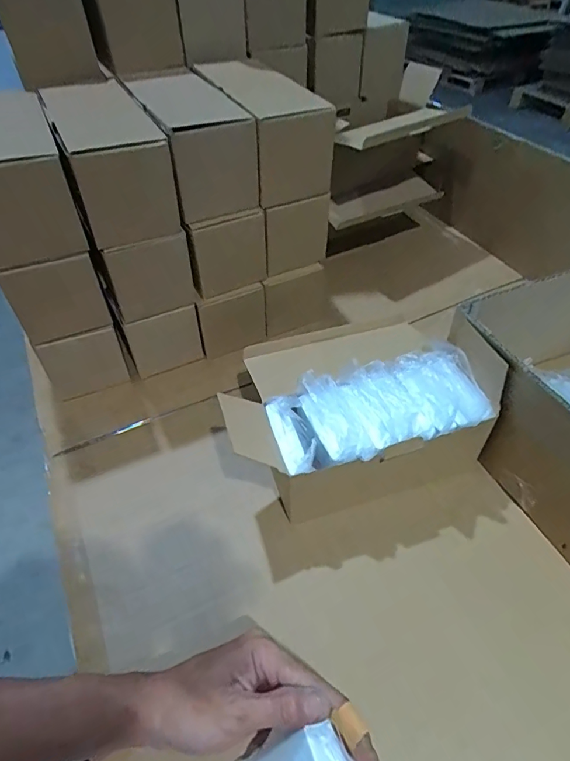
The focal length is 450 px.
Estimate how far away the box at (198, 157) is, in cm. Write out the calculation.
Edge pixels: (175, 74), (236, 213)
Real size: about 18.0 cm
Apparent size = sqrt((236 - 175)^2 + (213 - 74)^2) = 152 px
Depth = focal length * real size / apparent size = 450 * 18.0 / 152 = 53.3 cm
